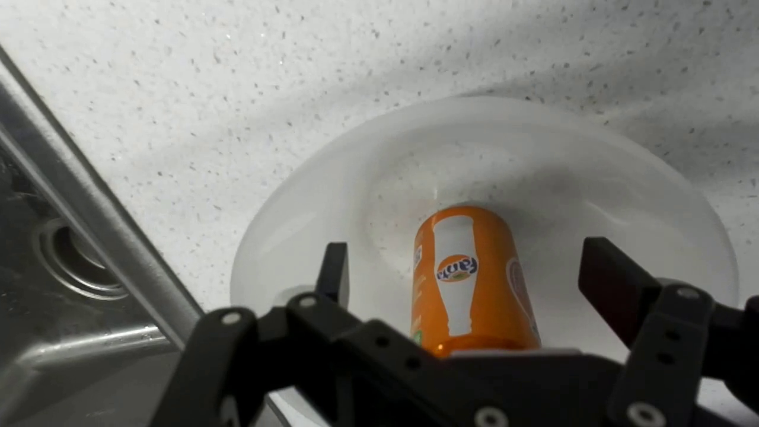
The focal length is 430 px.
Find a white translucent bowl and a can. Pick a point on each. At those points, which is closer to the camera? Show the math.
White translucent bowl: at (501, 153), depth ≈ 22.9 cm
Can: at (472, 315), depth ≈ 17.9 cm
Depths: 17.9 < 22.9
Closer: can
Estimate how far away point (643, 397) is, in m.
0.073
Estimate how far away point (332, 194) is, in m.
0.243
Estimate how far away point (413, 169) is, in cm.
23.8
